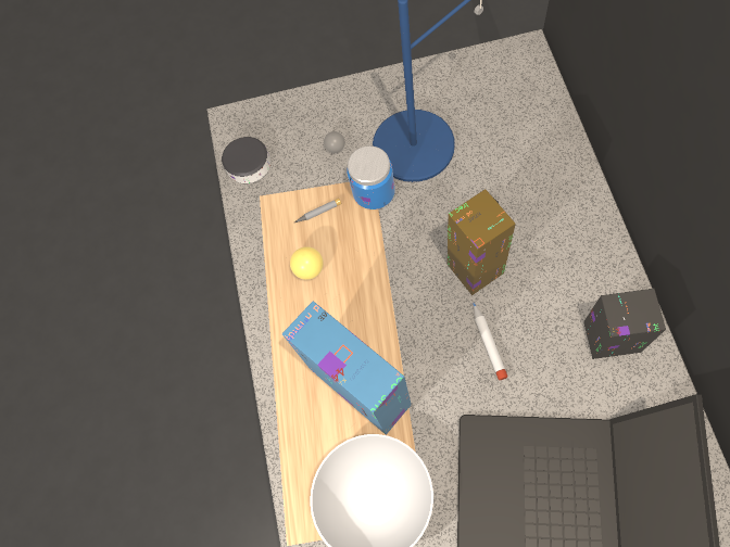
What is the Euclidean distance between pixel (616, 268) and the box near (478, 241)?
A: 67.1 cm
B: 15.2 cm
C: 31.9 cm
C
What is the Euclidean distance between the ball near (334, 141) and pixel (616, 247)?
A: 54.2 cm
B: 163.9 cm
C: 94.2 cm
A
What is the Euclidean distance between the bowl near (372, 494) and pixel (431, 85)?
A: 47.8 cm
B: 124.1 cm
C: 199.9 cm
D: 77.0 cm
D
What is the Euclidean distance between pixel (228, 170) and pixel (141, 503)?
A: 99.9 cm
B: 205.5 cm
A
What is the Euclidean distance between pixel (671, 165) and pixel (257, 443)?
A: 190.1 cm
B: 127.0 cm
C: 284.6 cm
B
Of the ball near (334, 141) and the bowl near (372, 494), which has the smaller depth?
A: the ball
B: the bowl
B
